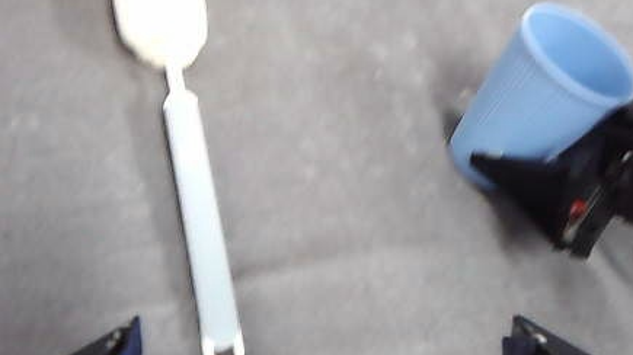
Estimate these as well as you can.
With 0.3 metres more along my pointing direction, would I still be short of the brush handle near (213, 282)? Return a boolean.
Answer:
False
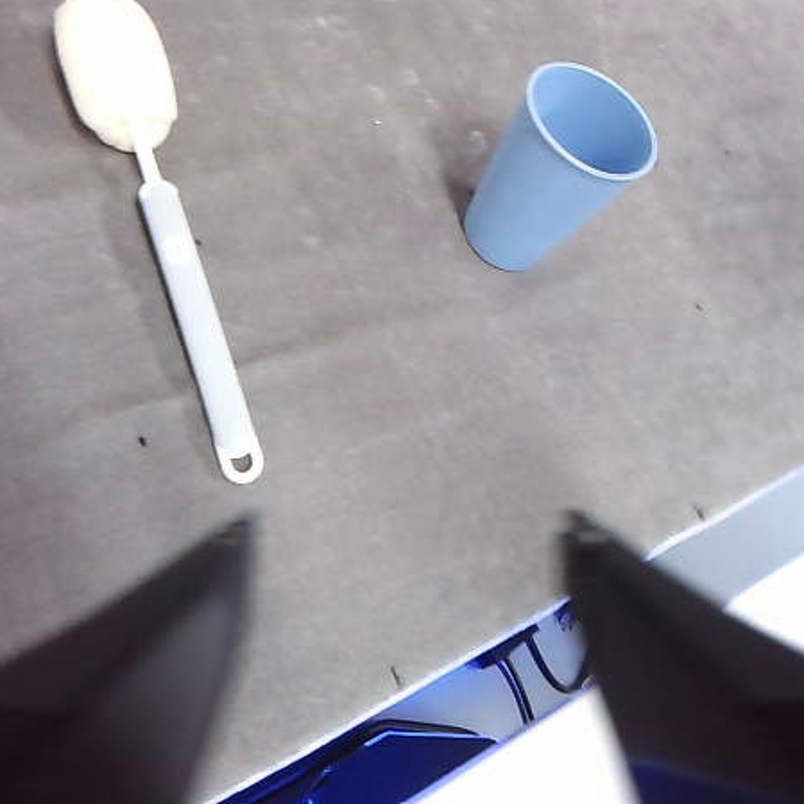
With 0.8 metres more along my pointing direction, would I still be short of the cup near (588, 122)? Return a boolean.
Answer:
False
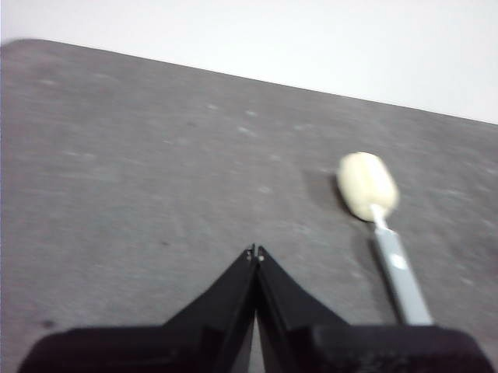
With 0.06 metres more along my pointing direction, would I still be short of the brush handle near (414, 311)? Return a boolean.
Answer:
True
